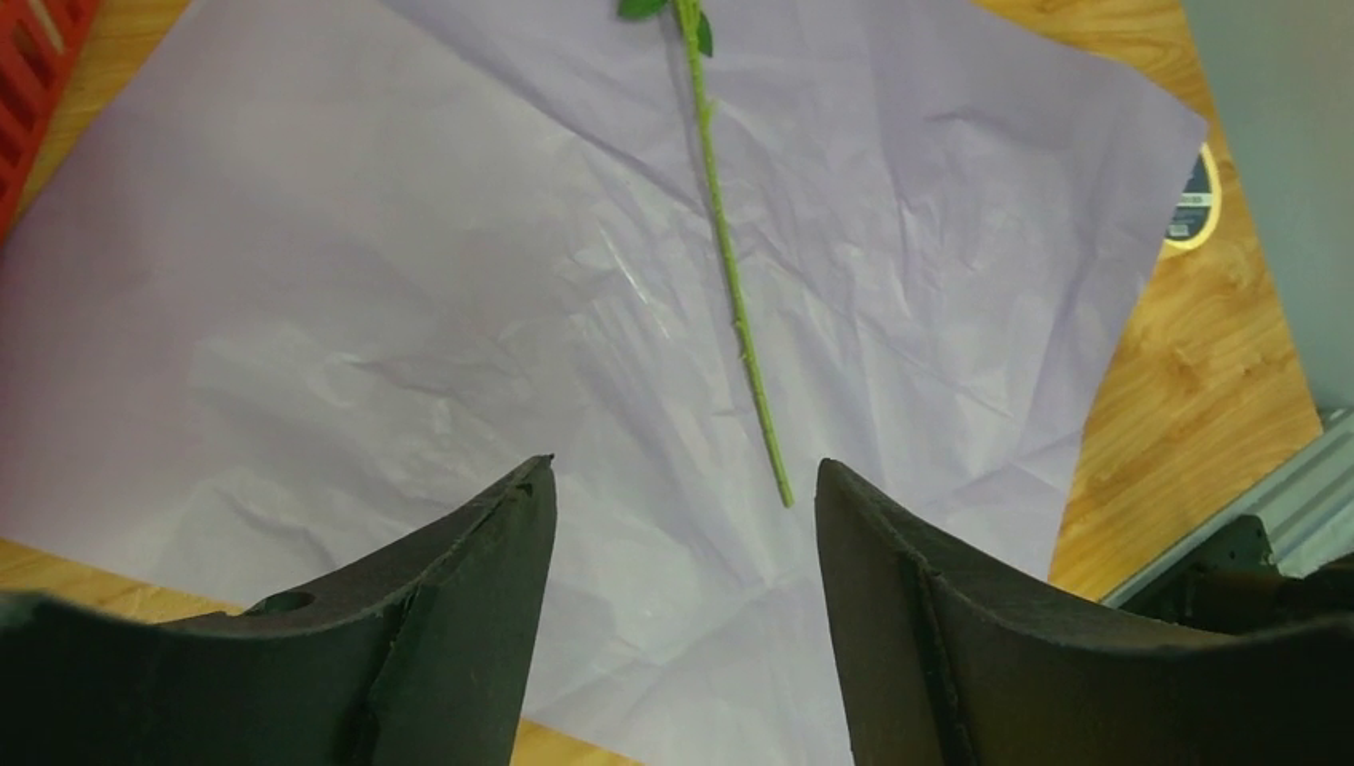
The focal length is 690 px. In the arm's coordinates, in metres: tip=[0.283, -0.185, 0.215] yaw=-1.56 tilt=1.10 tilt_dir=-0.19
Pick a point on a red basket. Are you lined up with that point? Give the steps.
Red basket: at (43, 55)
Where the gripper would land if it went straight down: (527, 490)
Offset right in the image: about -0.193 m
Offset up in the image: about 0.156 m
Image right, in the arm's axes = (cos(yaw), sin(yaw)) = (cos(-1.56), sin(-1.56)) = (0.011, -1.000)
Image up, in the arm's axes = (-sin(yaw), cos(yaw)) = (1.000, 0.011)
Move = offset right * image right + offset up * image up = -0.193 * (0.011, -1.000) + 0.156 * (1.000, 0.011) = (0.154, 0.195) m
New position = tip + move = (0.283, -0.185) + (0.154, 0.195) = (0.437, 0.010) m
Distance to move = sqrt(0.154^2 + 0.195^2) = 0.248 m
Lined up (within 0.02 m)? 0.248 >= 0.02, so no
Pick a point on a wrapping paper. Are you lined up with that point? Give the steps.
Wrapping paper: at (364, 283)
Where the gripper would land if it went straight down: (527, 490)
Offset right in the image: about -0.080 m
Offset up in the image: about 0.092 m
Image right, in the arm's axes = (cos(yaw), sin(yaw)) = (cos(-1.56), sin(-1.56)) = (0.011, -1.000)
Image up, in the arm's axes = (-sin(yaw), cos(yaw)) = (1.000, 0.011)
Move = offset right * image right + offset up * image up = -0.080 * (0.011, -1.000) + 0.092 * (1.000, 0.011) = (0.091, 0.081) m
New position = tip + move = (0.283, -0.185) + (0.091, 0.081) = (0.374, -0.104) m
Distance to move = sqrt(0.091^2 + 0.081^2) = 0.122 m
Lined up (within 0.02 m)? 0.122 >= 0.02, so no
